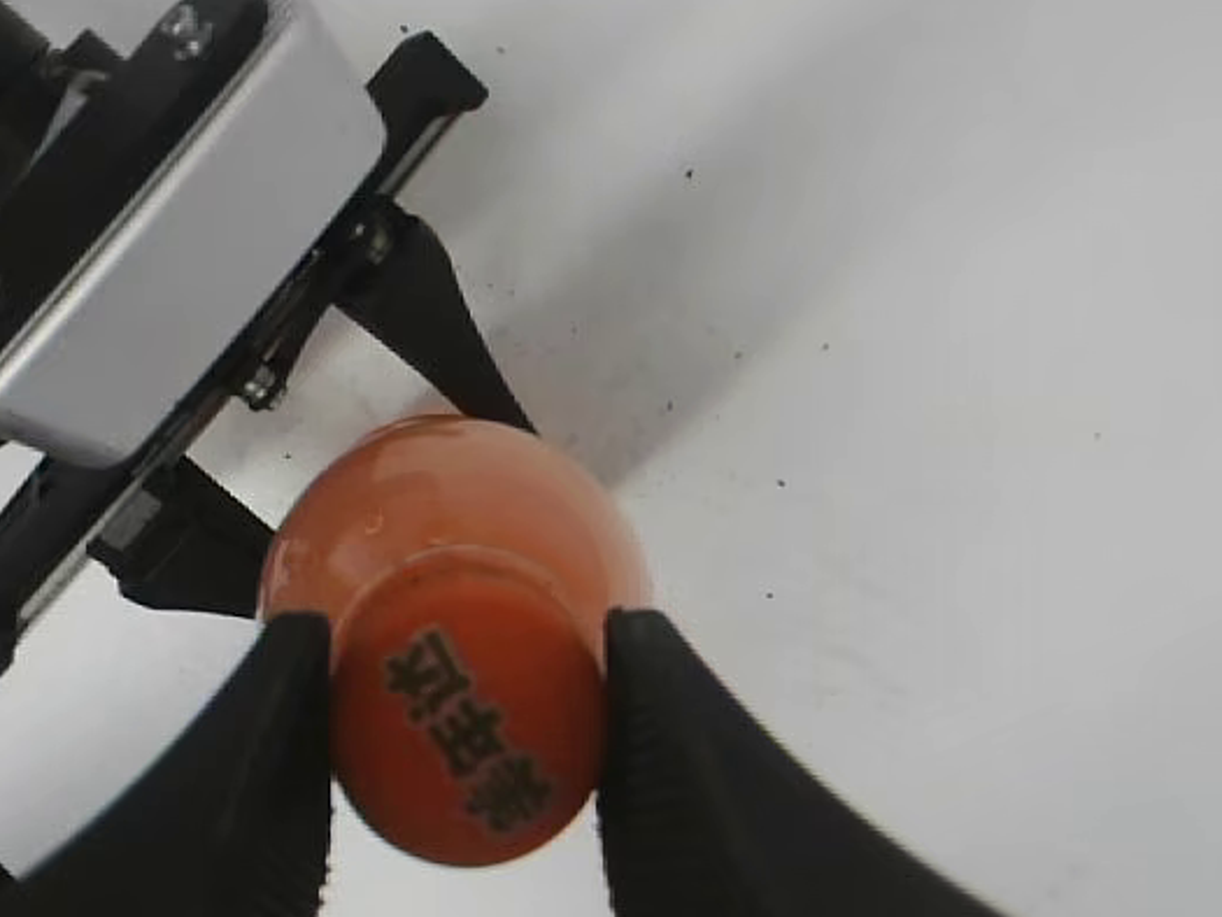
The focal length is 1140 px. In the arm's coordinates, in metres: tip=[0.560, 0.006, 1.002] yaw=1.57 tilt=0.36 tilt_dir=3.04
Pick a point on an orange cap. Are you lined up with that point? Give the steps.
Orange cap: pixel (473, 738)
Going straight down, the gripper lands at: (471, 704)
Offset right in the image ~ 0.000 m
Offset up in the image ~ -0.001 m
Image right, in the arm's axes = (cos(yaw), sin(yaw)) = (cos(1.57), sin(1.57)) = (0.001, 1.000)
Image up, in the arm's axes = (-sin(yaw), cos(yaw)) = (-1.000, 0.001)
Move = offset right * image right + offset up * image up = 0.000 * (0.001, 1.000) + (-0.001) * (-1.000, 0.001) = (0.001, 0.000) m
Goal = tip + move = (0.560, 0.006) + (0.001, 0.000) = (0.561, 0.006) m
Distance to move = sqrt(0.001**2 + 0.000**2) = 0.001 m
Lined up (within 0.02 m)? 0.001 < 0.02, so yes
